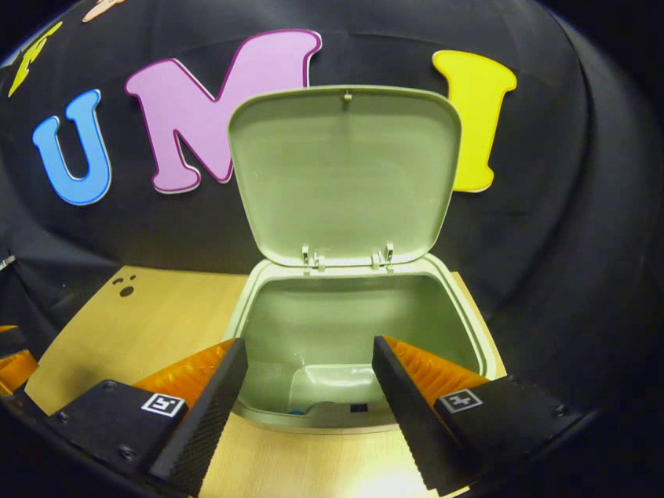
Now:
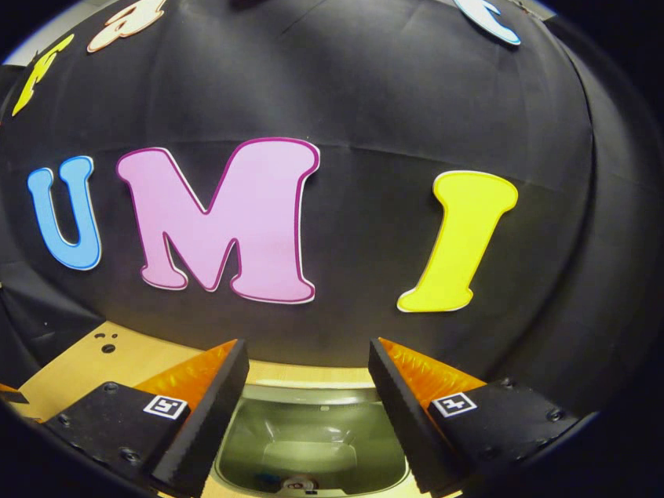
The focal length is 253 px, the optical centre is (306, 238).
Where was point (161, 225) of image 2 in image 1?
[171, 123]
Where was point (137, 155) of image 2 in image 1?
[146, 70]
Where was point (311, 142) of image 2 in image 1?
[312, 30]
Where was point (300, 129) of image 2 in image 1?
[299, 24]
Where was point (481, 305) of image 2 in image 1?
[504, 198]
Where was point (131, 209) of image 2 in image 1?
[140, 119]
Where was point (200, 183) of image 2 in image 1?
[208, 77]
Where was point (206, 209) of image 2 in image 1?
[215, 97]
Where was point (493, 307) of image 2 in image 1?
[517, 204]
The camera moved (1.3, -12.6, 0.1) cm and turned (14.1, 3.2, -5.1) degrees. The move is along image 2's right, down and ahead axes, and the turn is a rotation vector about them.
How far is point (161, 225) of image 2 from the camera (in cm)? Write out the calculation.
Same point in image 1: (171, 123)
Lens distortion: too large to triangulate
Estimated depth ≈ 39.0 cm
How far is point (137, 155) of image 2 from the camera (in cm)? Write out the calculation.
Same point in image 1: (146, 70)
Lens distortion: too large to triangulate
Estimated depth ≈ 33.5 cm
